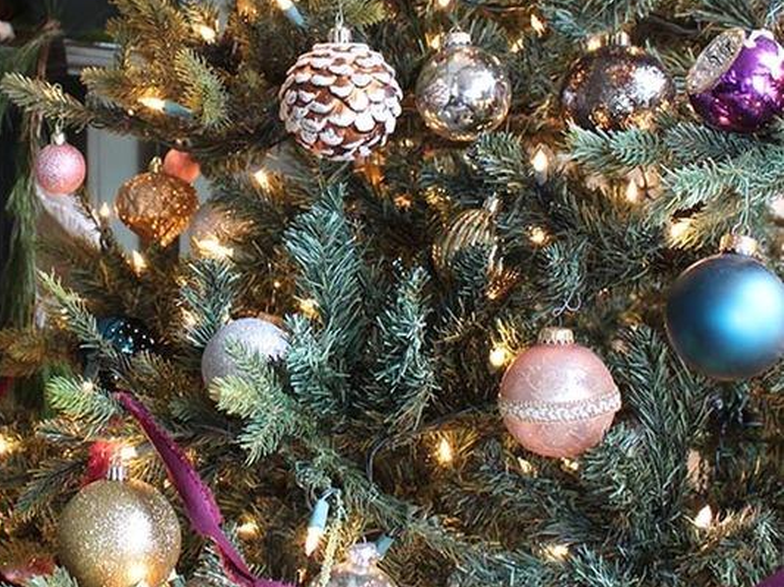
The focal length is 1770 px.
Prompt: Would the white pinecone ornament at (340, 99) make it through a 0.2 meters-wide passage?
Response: Yes

